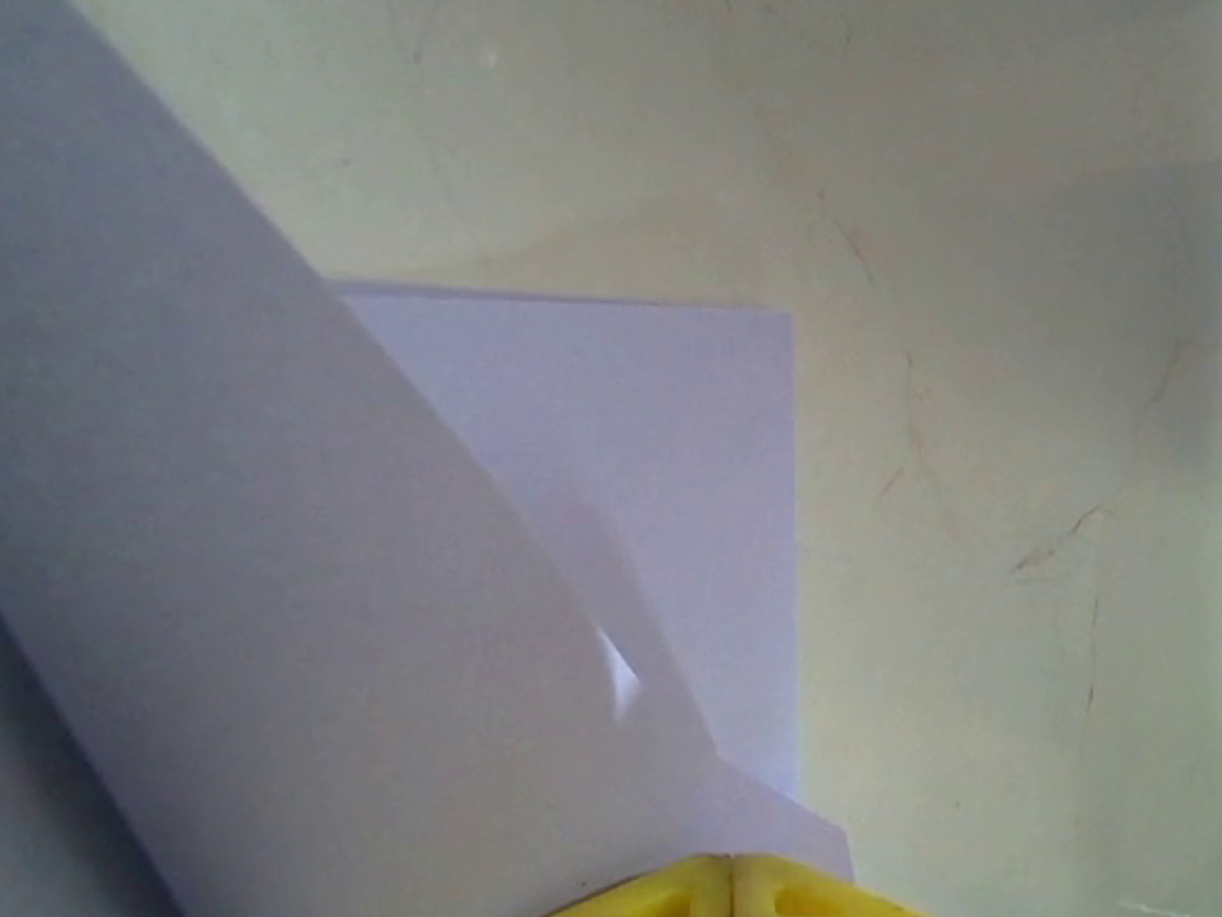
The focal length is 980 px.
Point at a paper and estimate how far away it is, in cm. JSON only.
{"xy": [343, 694], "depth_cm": 6.8}
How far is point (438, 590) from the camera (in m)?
0.07
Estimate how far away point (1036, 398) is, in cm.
15.0
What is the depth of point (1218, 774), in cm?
25.9
